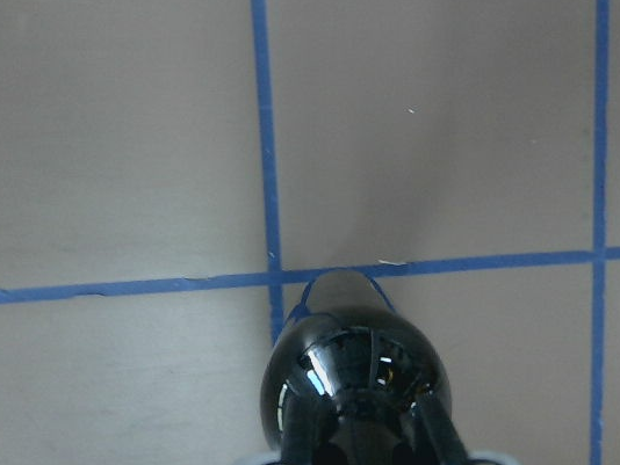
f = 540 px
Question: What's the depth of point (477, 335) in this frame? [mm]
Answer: 400 millimeters

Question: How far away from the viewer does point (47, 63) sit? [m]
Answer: 0.370 meters

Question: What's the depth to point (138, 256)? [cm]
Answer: 38.6 centimeters

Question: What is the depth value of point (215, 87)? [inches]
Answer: 14.8 inches

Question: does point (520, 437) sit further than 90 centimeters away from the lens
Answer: no

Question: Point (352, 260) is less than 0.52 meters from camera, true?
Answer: yes

